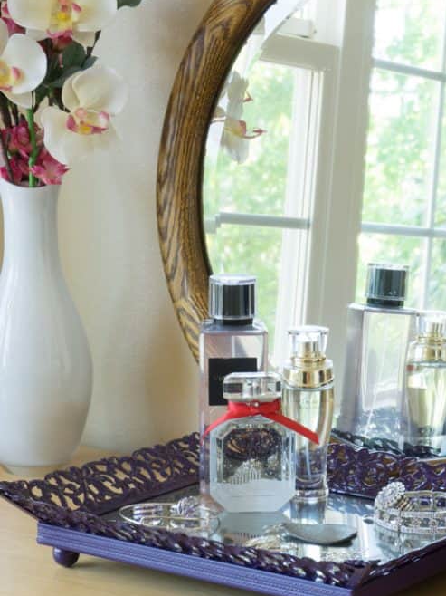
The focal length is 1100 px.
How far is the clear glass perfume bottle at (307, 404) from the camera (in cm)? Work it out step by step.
Edge pixels: (307, 326), (307, 505)
Actual span ≈ 15.0 cm
Span in pixels = 505 − 326 = 179 px
Depth = focal length × actual span / span in pixels = 1100 × 15.0 / 179 = 92.2 cm
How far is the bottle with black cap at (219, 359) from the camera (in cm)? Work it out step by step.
Edge pixels: (249, 276), (205, 495)
Actual span ≈ 19.1 cm
Span in pixels = √((249 − 205)² + (495 − 276)²) = 223 px
Depth = focal length × actual span / span in pixels = 1100 × 19.1 / 223 = 94.2 cm
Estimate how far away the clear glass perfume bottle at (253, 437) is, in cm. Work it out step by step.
Edge pixels: (249, 372), (249, 513)
Actual span ≈ 11.1 cm
Span in pixels = 513 − 372 = 141 px
Depth = focal length × actual span / span in pixels = 1100 × 11.1 / 141 = 86.6 cm
